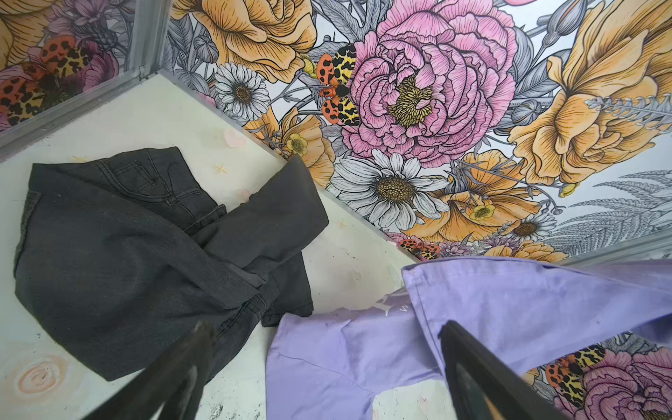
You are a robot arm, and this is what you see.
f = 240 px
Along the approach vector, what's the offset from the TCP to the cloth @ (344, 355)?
5.3 inches

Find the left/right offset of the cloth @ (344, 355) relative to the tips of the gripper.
1.0 inches to the right

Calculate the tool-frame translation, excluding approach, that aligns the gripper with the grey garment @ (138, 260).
8.5 inches to the left and 3.6 inches down

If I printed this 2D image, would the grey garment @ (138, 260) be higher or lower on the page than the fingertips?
higher

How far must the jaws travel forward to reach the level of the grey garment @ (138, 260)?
6.3 inches

